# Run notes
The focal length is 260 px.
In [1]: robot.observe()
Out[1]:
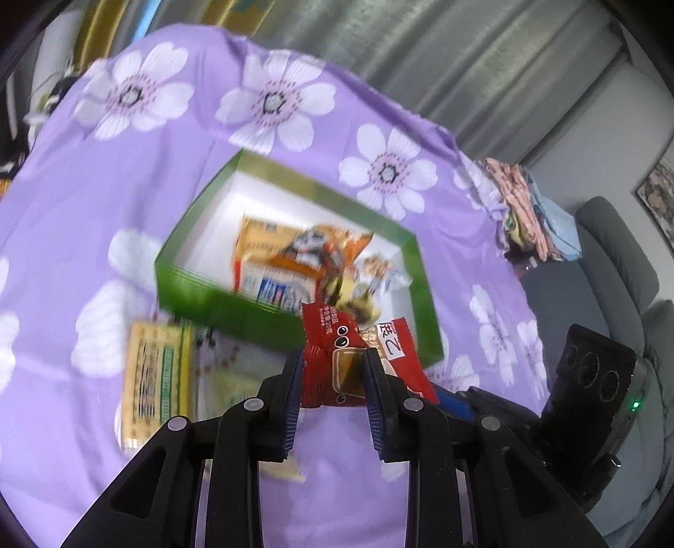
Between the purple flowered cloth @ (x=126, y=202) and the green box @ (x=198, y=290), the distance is 17.2cm.
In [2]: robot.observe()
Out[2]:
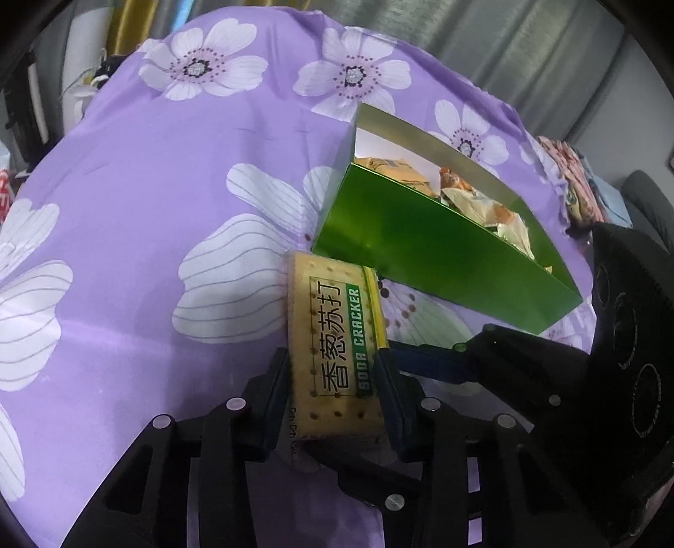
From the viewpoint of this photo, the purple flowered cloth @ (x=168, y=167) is 16.0cm away.
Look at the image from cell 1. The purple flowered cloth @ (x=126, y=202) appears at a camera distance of 20.7cm.
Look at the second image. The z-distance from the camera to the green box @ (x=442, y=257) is 16.1cm.
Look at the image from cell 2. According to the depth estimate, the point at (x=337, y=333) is 12.4cm from the camera.
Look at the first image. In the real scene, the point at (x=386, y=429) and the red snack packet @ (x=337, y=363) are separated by 5.8cm, point to point.
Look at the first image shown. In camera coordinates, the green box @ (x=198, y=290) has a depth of 16.4cm.
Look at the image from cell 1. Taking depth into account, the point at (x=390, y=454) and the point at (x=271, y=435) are 3.6cm apart.
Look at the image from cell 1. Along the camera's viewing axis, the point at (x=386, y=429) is 7.0cm out.
